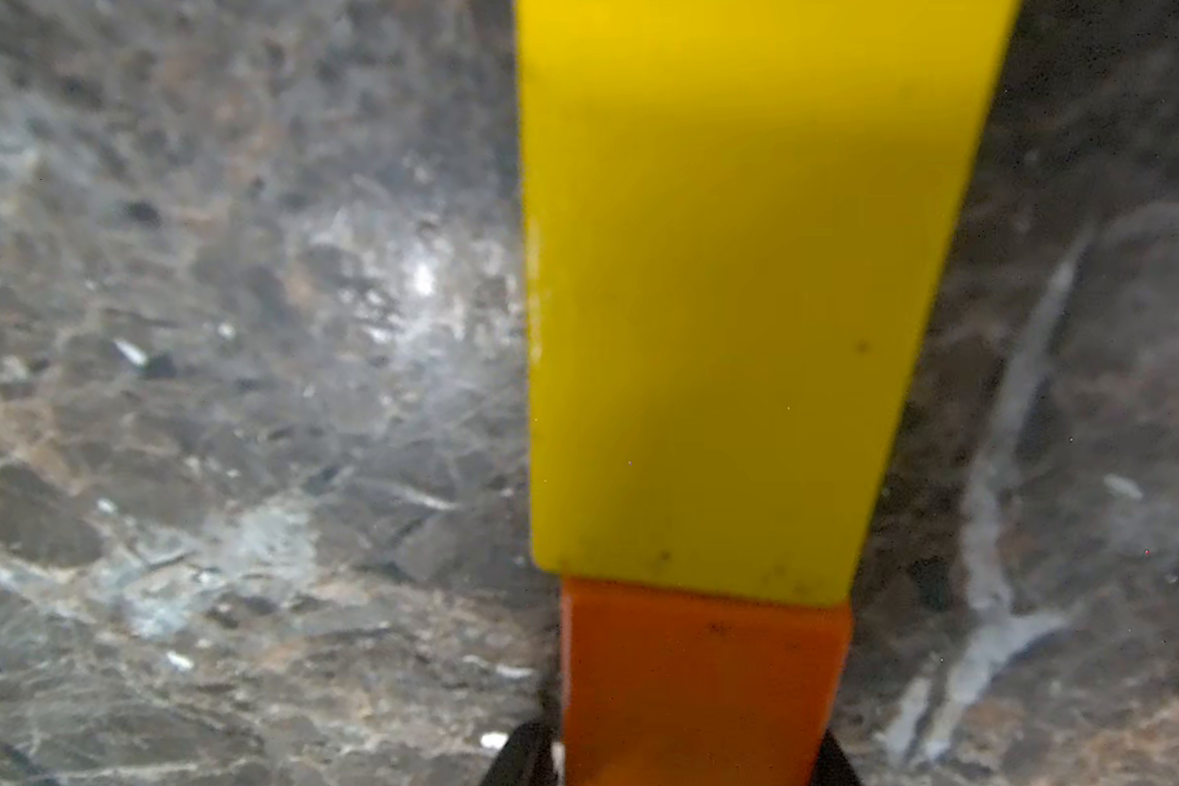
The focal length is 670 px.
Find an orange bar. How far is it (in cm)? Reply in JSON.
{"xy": [703, 680], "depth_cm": 6.9}
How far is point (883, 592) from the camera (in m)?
0.08
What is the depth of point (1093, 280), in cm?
6.0
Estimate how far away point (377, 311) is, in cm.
6.8
